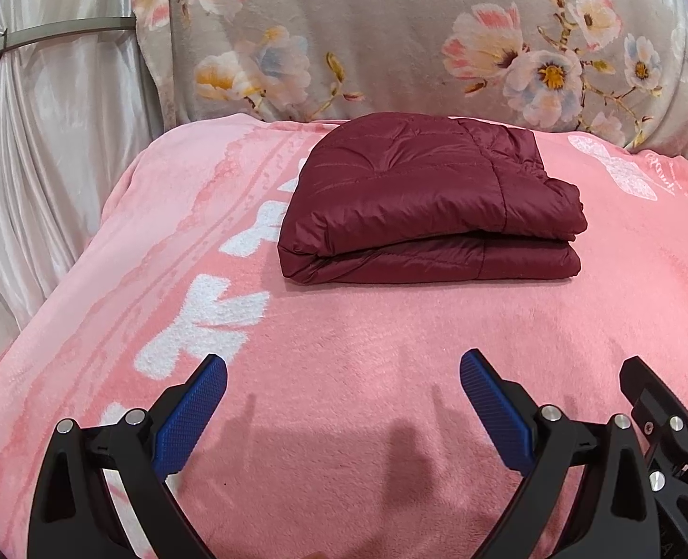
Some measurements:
Estimate how far from the lens the surface at <460, 138> is. Reply in plain English. Answer: In this image, the depth of the surface at <460, 138> is roughly 10.8in.
Seen from the camera, which is farther off, the pink plush blanket seen at <389, 388> or the dark red quilted jacket seen at <432, 207>? Reply in plain English. Answer: Seen from the camera, of the pink plush blanket seen at <389, 388> and the dark red quilted jacket seen at <432, 207> the further one is the dark red quilted jacket.
Quick one: depth of the surface at <376, 413>? Reply in plain English. Answer: The surface at <376, 413> appears at a camera distance of 5.8in.
What is the depth value of the surface at <493, 85>? Reply in plain English. Answer: The surface at <493, 85> lies at roughly 18.1in from the camera.
What's the depth of the surface at <171, 70> in this frame? Reply in plain English. Answer: Seen from the camera, the surface at <171, 70> lies at a depth of 16.9in.
Quick sanity check: the surface at <295, 432> more than 8.2in out from the camera? Answer yes or no. Answer: no
From this vantage point, how far off is the surface at <340, 220>? Reply in plain English. Answer: The estimated depth of the surface at <340, 220> from the camera is 7.8in.
Report the depth value at the surface at <508, 368>. Reply in plain English. Answer: Along the camera's viewing axis, the surface at <508, 368> is 6.0in out.
